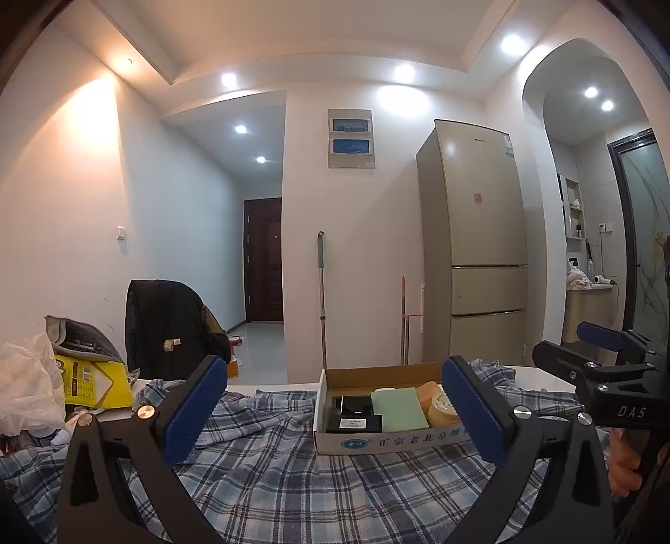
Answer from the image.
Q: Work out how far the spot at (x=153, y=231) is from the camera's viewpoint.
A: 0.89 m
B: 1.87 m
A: B
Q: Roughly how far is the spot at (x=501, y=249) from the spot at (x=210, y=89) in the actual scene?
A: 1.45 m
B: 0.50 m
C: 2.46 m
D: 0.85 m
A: C
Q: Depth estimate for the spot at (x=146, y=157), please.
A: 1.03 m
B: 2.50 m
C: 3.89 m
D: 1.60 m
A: D
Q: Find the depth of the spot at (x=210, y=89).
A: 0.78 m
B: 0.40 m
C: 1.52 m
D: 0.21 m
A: C
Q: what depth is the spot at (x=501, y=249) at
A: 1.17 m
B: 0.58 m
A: A
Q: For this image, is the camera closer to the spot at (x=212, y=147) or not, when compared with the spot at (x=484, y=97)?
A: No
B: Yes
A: A
